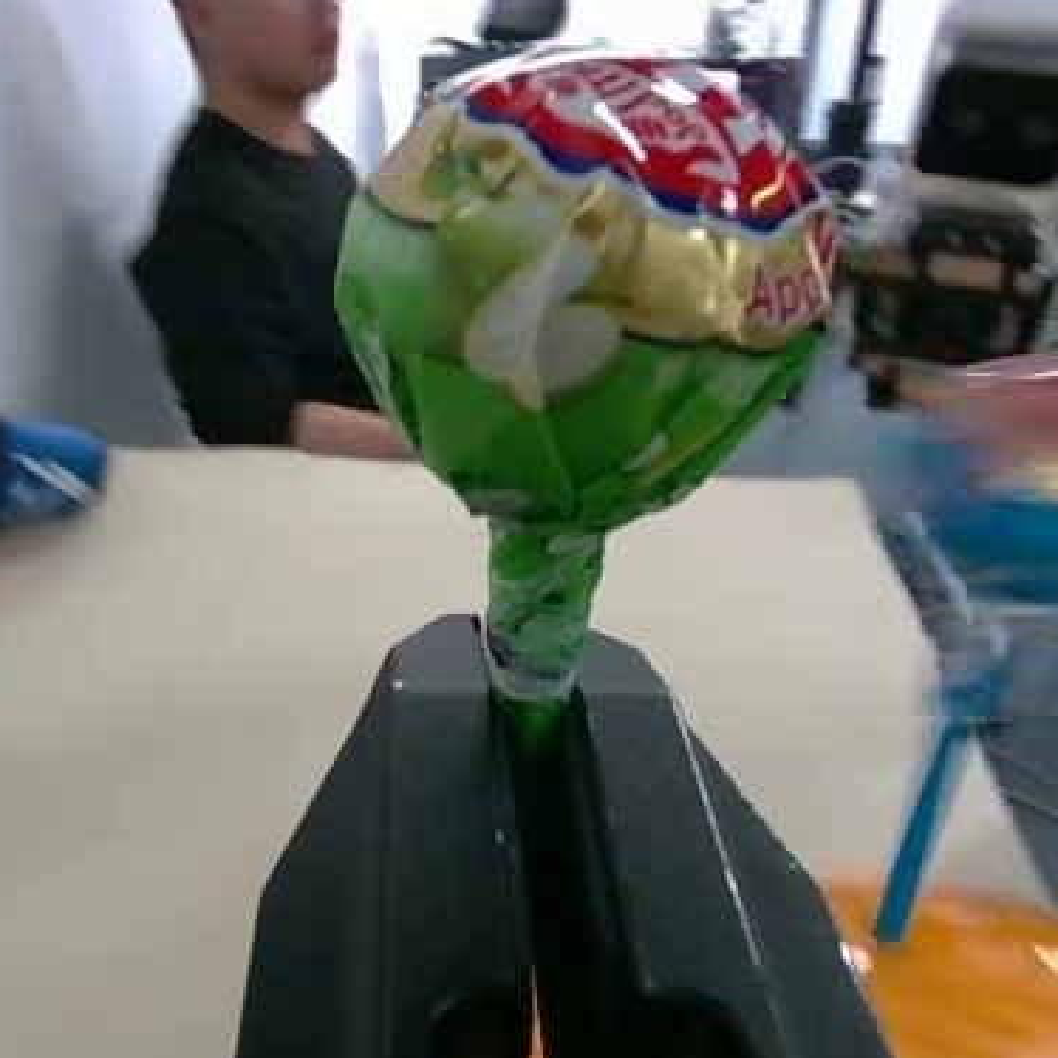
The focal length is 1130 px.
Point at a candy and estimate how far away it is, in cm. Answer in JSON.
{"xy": [584, 281], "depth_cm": 6.7}
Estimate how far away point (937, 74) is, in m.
0.306
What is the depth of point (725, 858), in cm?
6.6
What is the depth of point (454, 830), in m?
0.066
